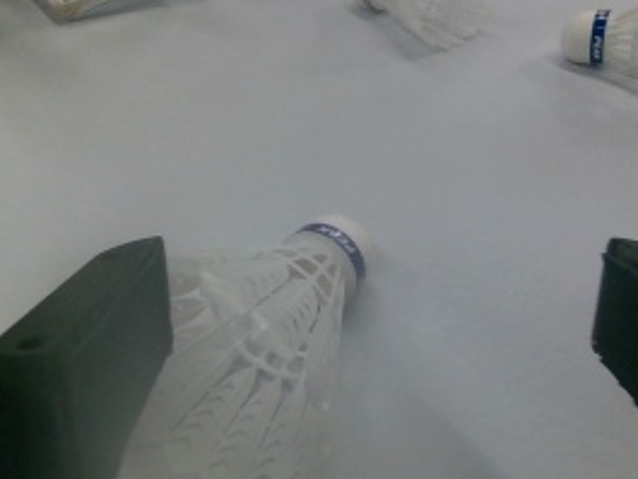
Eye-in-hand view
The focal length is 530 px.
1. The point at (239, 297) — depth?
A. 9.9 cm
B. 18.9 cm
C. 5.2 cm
A
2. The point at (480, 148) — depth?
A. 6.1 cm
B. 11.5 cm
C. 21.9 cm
C
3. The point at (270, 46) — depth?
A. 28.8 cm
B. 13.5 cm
A
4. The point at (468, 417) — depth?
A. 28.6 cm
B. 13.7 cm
B
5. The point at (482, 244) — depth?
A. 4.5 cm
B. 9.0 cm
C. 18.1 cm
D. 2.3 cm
C
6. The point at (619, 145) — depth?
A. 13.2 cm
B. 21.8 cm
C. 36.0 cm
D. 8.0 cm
B
